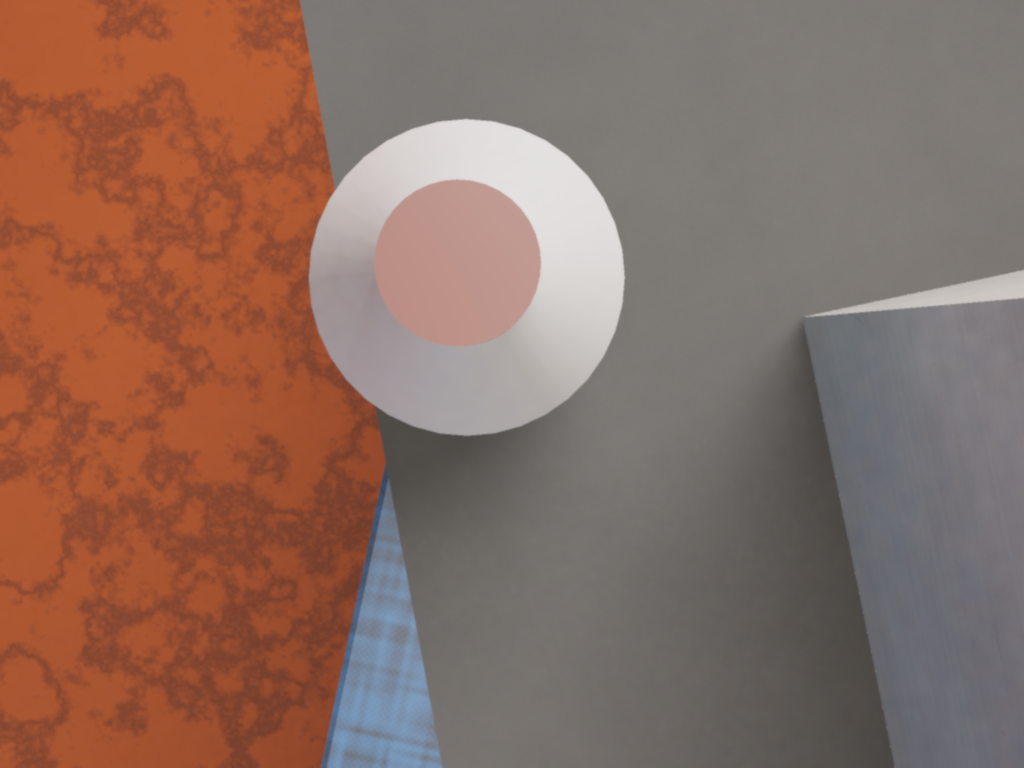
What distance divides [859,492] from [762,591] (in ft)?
0.17

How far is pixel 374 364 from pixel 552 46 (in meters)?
0.18

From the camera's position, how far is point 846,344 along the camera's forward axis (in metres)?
0.39

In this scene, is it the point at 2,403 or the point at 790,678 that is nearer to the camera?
the point at 790,678

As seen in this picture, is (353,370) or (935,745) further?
(935,745)

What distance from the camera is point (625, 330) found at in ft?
1.43

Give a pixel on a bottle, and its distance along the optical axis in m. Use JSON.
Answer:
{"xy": [466, 277], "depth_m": 0.246}

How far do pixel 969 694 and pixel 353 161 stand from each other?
0.783ft

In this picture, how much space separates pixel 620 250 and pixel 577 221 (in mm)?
18

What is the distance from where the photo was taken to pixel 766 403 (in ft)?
1.43

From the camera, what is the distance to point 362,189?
292 millimetres

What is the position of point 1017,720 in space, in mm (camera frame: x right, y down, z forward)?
(112, 75, 305)

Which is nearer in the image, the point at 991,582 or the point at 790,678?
the point at 991,582

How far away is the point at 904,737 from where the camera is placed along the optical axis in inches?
16.41

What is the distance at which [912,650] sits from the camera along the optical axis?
38.5 cm

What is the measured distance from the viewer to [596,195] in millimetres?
301

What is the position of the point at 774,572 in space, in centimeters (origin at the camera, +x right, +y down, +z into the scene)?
(8.4, 6.0, 43.7)

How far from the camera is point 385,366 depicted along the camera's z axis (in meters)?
0.29
